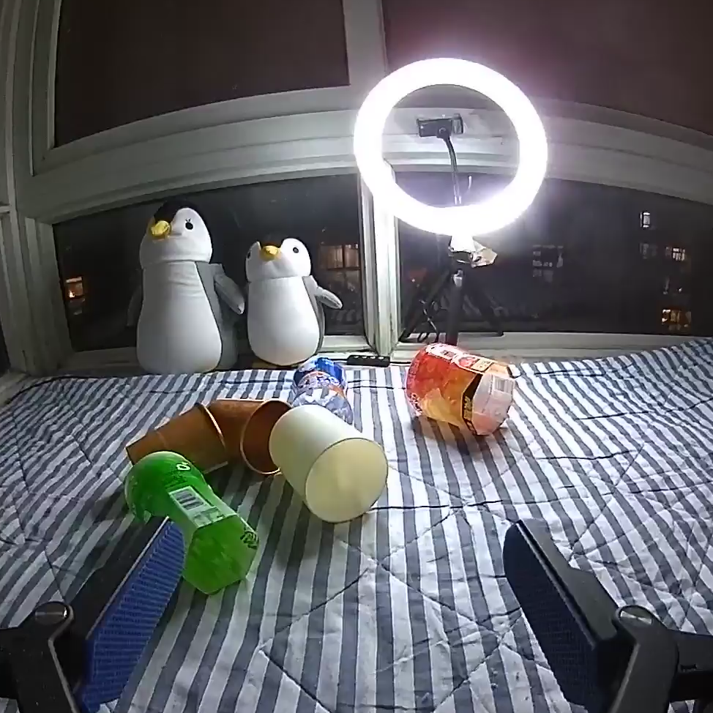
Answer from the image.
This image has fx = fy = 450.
A gripper closing on the cream paper cup at 333,466 needs an opening of about 6.7 cm.
In the real scene, the striped bed cover at 370,688 and the cream paper cup at 333,466 are separated by 16.8 cm, point to point.
Measured from the camera, the striped bed cover at 370,688 is 21.3 cm away.
A ruler laid along the cream paper cup at 333,466 would read about 10.8 cm.
